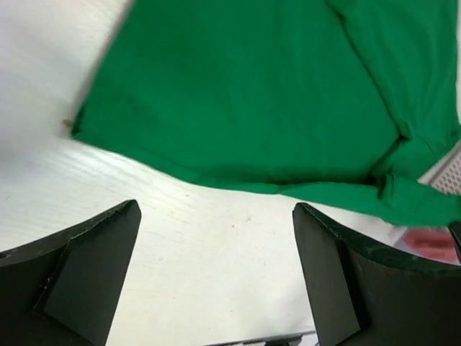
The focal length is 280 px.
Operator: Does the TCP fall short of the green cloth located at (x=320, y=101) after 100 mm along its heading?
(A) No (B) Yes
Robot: B
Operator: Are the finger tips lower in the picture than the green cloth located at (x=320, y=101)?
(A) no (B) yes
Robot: B
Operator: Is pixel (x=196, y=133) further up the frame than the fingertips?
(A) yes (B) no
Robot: A
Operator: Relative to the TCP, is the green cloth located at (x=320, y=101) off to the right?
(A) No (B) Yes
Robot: B
